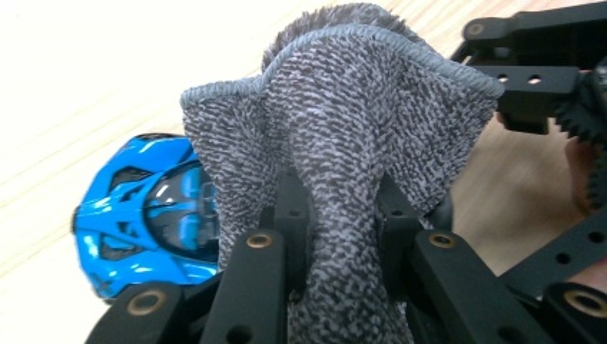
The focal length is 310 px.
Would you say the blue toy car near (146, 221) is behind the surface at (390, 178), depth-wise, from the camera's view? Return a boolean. True
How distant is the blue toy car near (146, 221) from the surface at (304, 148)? 73 mm.
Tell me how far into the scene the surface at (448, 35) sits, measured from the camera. 199 mm.
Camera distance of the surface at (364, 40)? 84 mm.
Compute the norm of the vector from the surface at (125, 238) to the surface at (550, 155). 214 mm.
